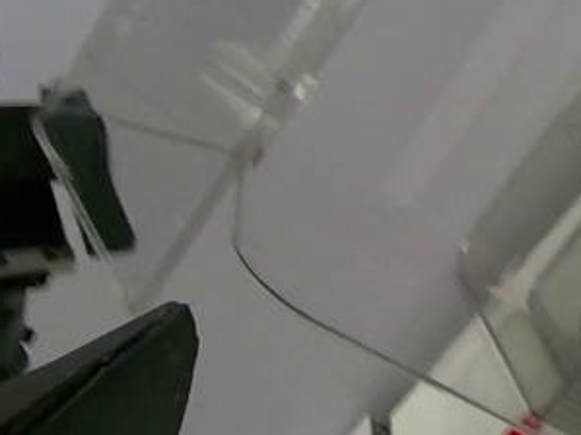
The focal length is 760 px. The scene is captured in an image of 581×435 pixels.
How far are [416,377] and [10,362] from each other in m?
0.525

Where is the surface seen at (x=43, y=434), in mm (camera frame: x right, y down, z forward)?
(-28, 25, 94)

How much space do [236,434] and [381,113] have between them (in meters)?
0.490

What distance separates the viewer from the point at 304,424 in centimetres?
92.6

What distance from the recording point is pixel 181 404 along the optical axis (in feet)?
0.471

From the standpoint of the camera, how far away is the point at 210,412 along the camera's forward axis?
36.45 inches

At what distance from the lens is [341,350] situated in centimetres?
87.6

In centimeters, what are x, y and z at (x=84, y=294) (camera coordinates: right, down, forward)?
(-21.5, 8.2, 85.6)

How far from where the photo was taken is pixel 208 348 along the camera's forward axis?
2.903 feet

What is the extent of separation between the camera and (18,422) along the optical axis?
0.301 ft

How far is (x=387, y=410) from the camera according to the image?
90.8 cm

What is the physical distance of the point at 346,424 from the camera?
3.028 ft

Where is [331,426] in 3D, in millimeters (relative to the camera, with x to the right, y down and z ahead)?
(51, 254, 926)

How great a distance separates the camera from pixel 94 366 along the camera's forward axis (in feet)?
0.367

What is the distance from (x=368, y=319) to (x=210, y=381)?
262 mm
